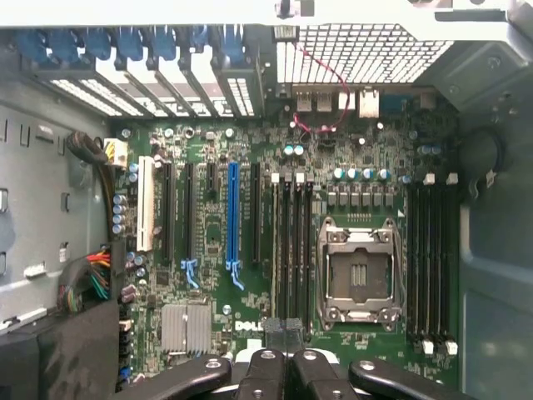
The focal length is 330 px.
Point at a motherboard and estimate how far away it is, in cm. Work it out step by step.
Location: (258, 222)
Edges: (128, 247), (456, 245)
Apparent size = sqrt((456 - 128)^2 + (247 - 245)^2) = 328 px
True size: about 30.5 cm
Distance from the camera = focal length * true size / apparent size = 330 * 30.5 / 328 = 30.7 cm
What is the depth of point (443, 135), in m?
0.303
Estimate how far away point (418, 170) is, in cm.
30.1
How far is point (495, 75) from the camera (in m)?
0.201
